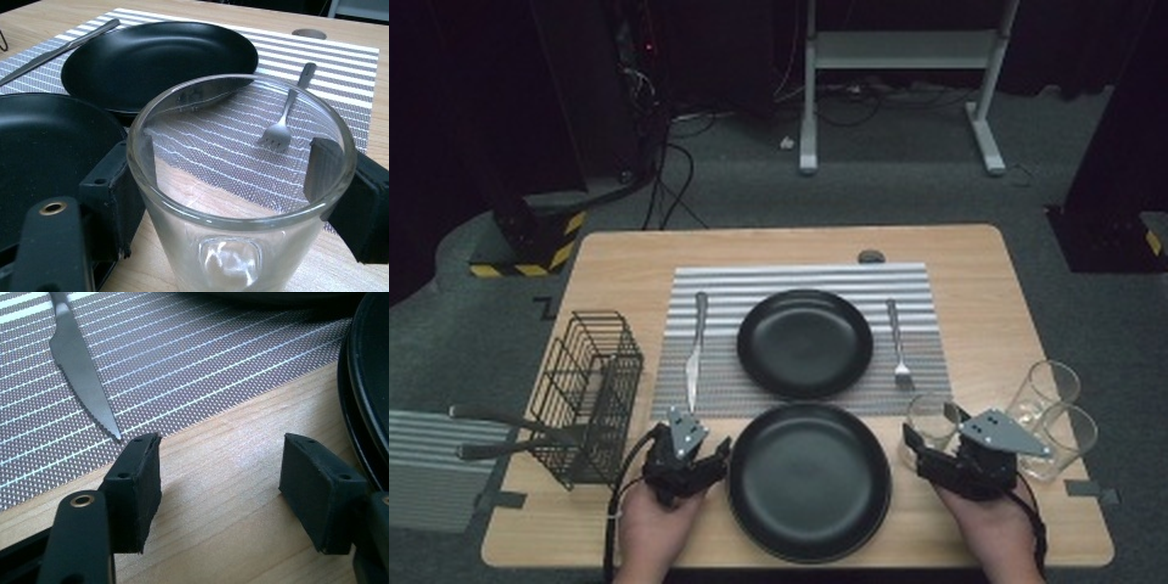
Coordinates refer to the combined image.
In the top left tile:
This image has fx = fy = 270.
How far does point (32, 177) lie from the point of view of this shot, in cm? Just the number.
19.1
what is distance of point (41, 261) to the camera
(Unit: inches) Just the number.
2.0
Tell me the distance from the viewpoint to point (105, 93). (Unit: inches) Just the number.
10.9
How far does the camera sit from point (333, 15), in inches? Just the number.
58.0
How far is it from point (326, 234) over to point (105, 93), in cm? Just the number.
23.5
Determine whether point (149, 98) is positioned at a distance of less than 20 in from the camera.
Yes
